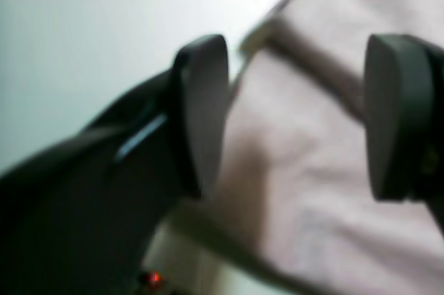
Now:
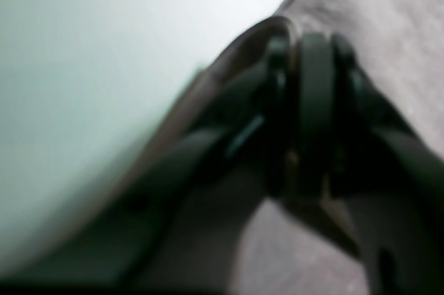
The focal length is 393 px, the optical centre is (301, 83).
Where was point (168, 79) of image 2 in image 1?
[259, 7]
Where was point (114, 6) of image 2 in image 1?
out of view
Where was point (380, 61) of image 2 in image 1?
out of view
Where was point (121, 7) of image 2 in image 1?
out of view
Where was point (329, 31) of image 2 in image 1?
out of view
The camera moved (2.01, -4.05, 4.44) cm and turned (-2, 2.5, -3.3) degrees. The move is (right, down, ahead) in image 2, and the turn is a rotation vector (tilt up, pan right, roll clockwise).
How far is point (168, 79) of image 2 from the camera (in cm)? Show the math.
Same point in image 1: (259, 7)
Lens distortion: small
Corrected for the turn = (259, 7) rotated by (2, -2.5, 3.3) degrees = (246, -11)
Disparity in y = -11 - 79 = -90 px
Pixels from centre = -11 - 83 = -94 px
Depth = (focal length * move down - pixels from centre * move ahead) / disparity = (393 * (-4.05) - (-94) * 4.44) / (-90) = (-1591.65 - (-417.36)) / (-90) = -1174.29 / (-90) = 13.0 cm
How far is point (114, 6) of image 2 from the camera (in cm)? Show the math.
Same point in image 1: out of view, so can't triangulate
Depth by eye ~ 12.8 cm
